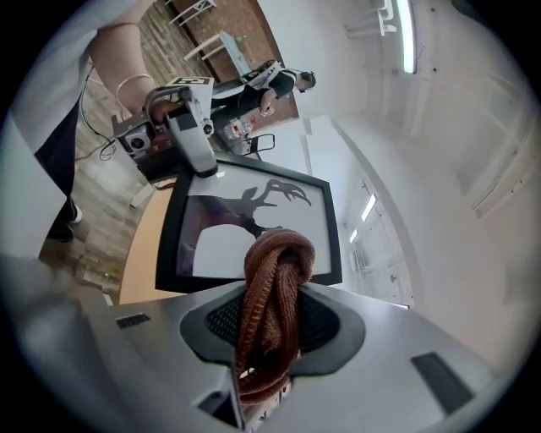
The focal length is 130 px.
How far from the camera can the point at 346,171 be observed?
396.1cm

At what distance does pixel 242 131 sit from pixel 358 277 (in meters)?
6.655

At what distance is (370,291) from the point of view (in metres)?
4.164

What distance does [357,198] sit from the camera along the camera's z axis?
4.736 m

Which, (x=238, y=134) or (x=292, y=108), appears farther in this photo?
(x=292, y=108)

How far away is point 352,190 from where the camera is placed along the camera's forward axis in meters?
4.664

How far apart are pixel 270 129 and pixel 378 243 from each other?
4.982 meters

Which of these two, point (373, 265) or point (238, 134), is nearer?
point (238, 134)

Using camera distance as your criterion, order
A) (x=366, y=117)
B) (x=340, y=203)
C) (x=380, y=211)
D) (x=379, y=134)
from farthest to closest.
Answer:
(x=340, y=203) → (x=380, y=211) → (x=366, y=117) → (x=379, y=134)

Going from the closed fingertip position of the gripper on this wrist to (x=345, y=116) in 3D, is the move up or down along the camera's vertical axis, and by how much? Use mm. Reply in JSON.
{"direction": "up", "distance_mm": 2526}

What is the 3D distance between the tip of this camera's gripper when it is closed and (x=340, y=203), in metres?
6.100

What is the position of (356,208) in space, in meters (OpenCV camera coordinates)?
(3.609, -0.431, 5.021)

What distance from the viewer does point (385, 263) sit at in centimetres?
321.3

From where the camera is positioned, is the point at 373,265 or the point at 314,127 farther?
the point at 373,265

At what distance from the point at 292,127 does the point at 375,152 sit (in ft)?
7.512

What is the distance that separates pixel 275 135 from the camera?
3.225 metres

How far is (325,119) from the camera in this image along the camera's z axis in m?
2.690

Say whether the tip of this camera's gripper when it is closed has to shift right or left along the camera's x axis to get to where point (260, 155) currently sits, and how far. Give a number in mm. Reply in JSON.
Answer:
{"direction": "left", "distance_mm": 396}

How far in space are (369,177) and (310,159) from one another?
100.05 inches

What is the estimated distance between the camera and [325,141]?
321.6cm

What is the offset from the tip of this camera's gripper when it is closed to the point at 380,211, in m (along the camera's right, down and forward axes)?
(3.340, -0.256, 3.194)

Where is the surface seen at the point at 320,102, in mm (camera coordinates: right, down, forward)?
(1132, -2772, 2347)

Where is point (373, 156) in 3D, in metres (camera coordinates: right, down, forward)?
(1.499, -0.926, 1.532)

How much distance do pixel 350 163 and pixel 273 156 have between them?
8.403ft

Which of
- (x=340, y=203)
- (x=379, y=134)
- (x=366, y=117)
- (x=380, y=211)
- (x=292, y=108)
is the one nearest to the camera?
(x=379, y=134)

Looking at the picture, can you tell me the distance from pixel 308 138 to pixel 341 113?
3.672 ft

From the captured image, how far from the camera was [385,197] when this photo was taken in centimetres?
129.2
